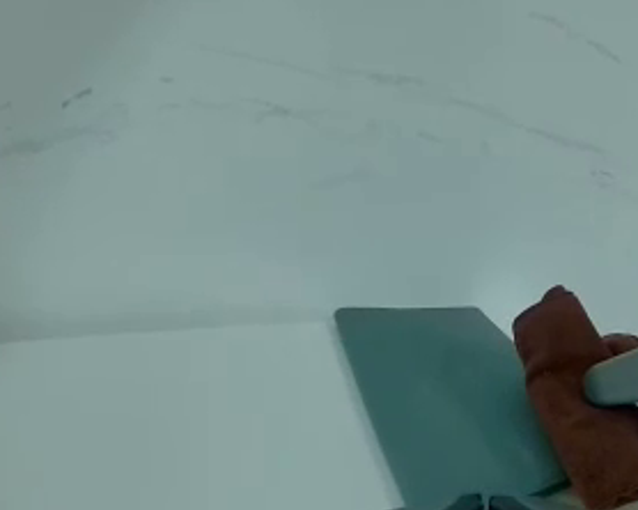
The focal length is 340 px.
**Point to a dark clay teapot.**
no dark clay teapot visible

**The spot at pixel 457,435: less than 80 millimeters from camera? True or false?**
false

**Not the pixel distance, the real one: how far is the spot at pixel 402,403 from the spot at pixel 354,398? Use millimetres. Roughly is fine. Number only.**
35

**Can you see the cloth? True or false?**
true

